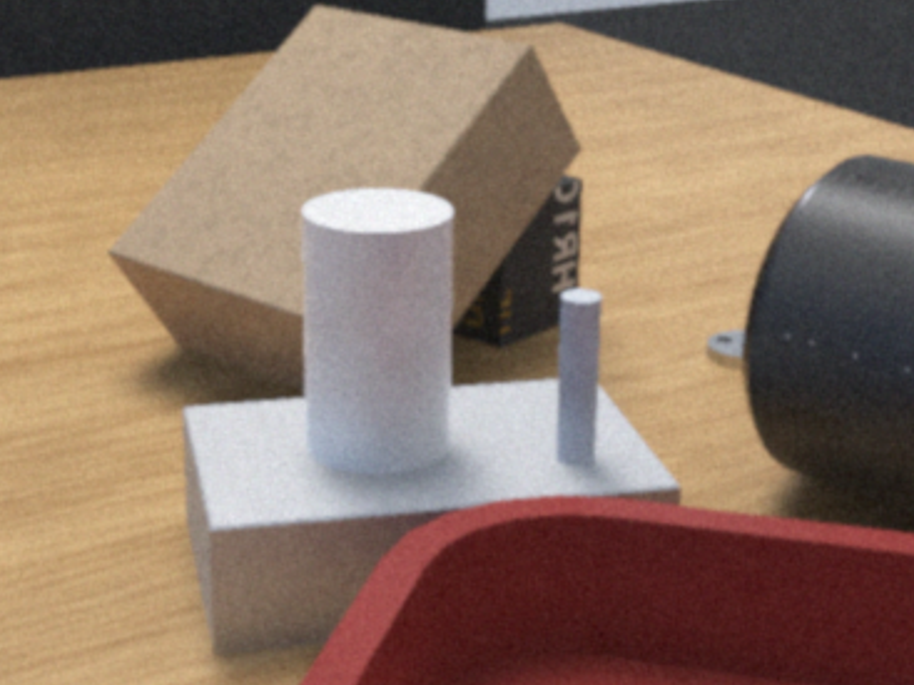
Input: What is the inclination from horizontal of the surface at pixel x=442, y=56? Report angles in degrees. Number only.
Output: 36
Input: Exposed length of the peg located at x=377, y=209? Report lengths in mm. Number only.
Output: 44
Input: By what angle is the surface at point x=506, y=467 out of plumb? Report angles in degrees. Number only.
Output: 90
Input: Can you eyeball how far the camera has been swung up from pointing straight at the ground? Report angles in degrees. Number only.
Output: 69
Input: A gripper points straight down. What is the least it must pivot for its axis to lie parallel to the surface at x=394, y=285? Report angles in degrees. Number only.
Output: 0
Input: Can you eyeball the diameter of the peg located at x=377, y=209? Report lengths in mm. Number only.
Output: 26
